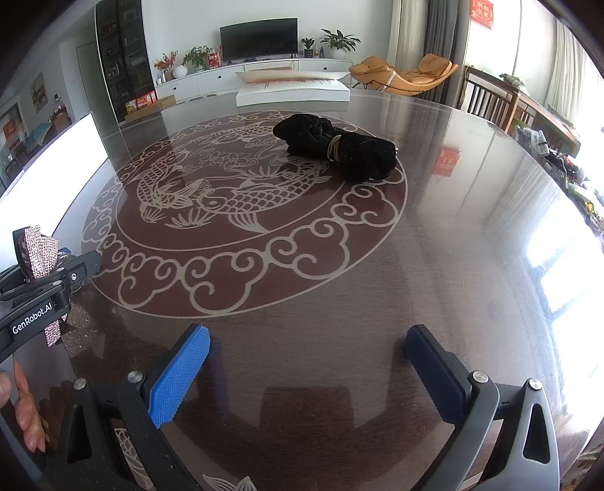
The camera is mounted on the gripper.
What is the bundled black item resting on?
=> The round brown table
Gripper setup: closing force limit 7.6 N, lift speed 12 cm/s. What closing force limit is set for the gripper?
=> 7.6 N
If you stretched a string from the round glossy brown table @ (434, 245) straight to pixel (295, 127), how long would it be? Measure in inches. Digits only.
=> 6.7
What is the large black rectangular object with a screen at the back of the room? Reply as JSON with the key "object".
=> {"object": "television"}
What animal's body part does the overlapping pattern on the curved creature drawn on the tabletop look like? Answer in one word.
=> Scales
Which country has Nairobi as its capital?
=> Kenya
